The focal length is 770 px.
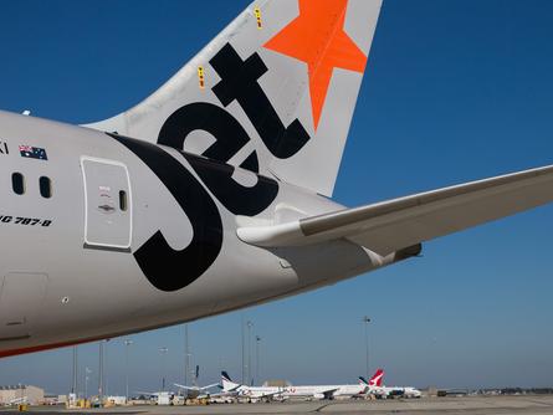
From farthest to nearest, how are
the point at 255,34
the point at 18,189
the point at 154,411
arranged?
the point at 154,411, the point at 255,34, the point at 18,189

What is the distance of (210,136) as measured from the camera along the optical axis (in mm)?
13693

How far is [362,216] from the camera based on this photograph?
37.8 ft

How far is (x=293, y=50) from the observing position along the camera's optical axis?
47.7 feet

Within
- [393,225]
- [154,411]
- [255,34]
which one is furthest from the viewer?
[154,411]

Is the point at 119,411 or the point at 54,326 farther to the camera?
the point at 119,411

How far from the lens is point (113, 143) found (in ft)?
38.9

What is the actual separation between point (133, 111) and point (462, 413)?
2615 cm

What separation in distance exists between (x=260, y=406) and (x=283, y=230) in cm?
5731

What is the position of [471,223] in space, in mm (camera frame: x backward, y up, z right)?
(-11513, -234, 2956)

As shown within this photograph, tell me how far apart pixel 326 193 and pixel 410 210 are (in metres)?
3.95

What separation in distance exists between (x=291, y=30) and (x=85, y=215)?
595 centimetres

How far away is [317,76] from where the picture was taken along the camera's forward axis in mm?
14822

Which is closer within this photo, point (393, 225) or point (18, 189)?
point (18, 189)

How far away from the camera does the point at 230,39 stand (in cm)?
1400

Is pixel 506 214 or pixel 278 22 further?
pixel 278 22

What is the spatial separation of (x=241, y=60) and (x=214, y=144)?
1710mm

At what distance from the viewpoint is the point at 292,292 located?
13504mm

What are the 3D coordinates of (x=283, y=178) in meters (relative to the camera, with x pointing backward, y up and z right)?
(-14.39, 0.55, 0.14)

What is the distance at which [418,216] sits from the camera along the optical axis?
37.7 ft

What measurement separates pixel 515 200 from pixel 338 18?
6027 millimetres

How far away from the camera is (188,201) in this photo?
1202 centimetres

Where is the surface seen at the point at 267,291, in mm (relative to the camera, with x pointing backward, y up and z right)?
(-13071, -1421, -145)
